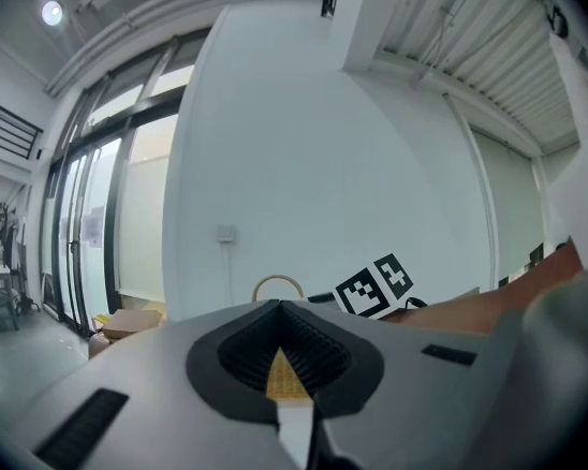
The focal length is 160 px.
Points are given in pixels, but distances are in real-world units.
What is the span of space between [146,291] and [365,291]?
1.627 meters

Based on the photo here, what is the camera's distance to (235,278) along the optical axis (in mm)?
749

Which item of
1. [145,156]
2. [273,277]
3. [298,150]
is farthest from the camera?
[145,156]

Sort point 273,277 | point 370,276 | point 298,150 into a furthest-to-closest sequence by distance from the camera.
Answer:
point 298,150 > point 273,277 > point 370,276

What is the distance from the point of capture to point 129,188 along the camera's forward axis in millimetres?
1063

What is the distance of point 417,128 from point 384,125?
12.53 inches

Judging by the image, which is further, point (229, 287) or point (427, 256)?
point (427, 256)

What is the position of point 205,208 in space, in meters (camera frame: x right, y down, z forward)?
(-0.455, -0.132, 0.754)

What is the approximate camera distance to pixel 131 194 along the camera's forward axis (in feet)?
3.482

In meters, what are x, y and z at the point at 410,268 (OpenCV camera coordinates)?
(0.660, 0.199, 0.825)

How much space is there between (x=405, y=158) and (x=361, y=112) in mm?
410

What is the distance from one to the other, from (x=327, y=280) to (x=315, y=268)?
0.084m

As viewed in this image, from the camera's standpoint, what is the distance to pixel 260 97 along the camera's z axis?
810mm

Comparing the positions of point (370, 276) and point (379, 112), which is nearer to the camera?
point (370, 276)

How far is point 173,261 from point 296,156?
0.862 meters

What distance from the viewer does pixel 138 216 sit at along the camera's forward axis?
41.53 inches

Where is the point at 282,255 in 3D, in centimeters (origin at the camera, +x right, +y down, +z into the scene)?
(-5.3, 10.1, 77.3)

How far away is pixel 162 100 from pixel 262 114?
4.288ft

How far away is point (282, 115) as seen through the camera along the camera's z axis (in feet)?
2.664

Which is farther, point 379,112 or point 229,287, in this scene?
point 379,112

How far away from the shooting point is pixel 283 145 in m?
0.801

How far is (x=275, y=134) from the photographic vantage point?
31.54 inches

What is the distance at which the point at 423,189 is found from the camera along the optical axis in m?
0.862
